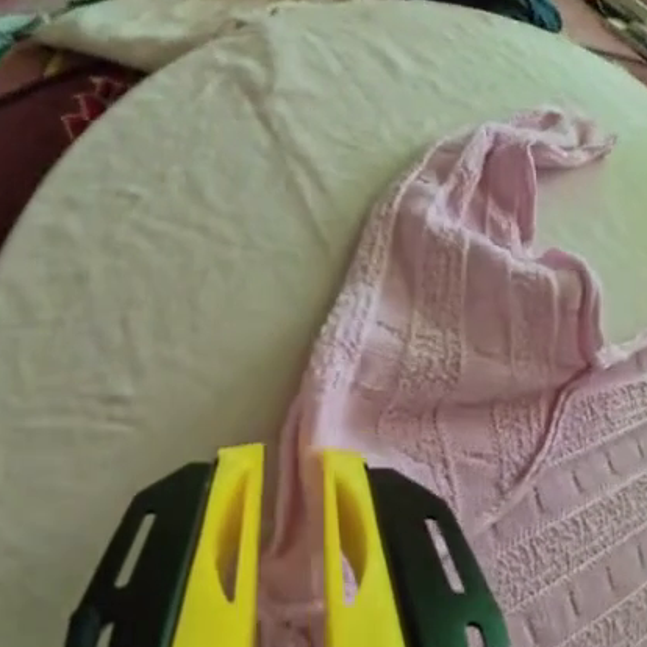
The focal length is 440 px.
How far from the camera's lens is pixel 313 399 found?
0.198 metres

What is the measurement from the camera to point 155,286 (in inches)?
9.13

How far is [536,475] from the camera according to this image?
220 mm

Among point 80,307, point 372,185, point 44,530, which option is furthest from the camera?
point 372,185

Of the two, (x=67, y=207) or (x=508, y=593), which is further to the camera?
(x=67, y=207)

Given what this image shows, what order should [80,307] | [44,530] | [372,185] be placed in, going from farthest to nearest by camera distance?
[372,185] → [80,307] → [44,530]

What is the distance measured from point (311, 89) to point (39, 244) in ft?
0.746

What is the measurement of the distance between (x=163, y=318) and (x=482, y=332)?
0.557 ft

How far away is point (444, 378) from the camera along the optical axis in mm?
232

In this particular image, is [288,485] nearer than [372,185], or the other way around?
[288,485]

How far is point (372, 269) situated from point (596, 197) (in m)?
0.246

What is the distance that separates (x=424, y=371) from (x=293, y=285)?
0.085 metres

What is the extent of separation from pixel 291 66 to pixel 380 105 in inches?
3.16

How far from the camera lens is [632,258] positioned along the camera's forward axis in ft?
1.069

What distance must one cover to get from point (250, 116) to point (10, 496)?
0.937ft

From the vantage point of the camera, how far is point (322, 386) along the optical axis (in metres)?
0.202

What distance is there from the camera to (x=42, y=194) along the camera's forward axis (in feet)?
0.828

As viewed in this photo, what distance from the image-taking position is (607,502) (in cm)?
22.1

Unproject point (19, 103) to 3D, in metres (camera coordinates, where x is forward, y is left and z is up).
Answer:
(0.368, 0.293, 0.248)

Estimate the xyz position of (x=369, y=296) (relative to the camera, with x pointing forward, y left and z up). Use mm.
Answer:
(246, -25, 16)

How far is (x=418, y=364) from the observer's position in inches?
9.18

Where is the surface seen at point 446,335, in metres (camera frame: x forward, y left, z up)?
(0.238, -0.067, -0.004)
